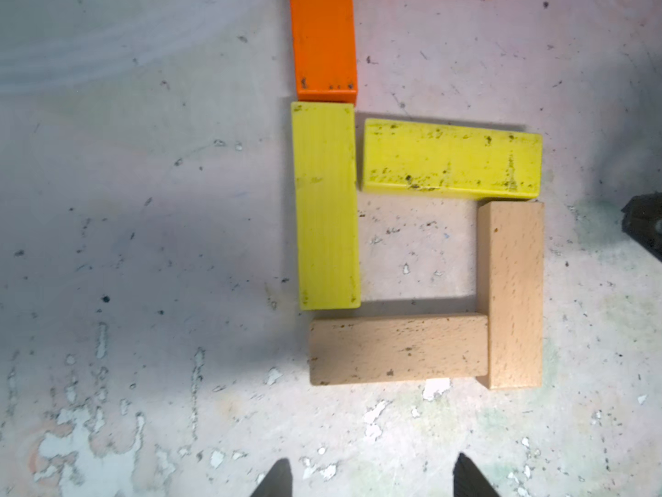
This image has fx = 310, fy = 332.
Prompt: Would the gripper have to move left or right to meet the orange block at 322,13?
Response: The answer is left.

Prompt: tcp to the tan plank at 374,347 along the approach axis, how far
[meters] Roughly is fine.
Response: Close to 0.06 m.

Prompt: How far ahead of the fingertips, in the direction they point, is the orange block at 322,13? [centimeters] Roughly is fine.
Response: That'd be 11 cm.

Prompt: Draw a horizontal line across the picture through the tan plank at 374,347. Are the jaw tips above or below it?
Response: The jaw tips appear below the tan plank at 374,347 in the picture.

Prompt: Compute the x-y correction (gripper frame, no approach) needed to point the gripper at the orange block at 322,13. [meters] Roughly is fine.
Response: Shift 0.02 m to the left and 0.13 m up.

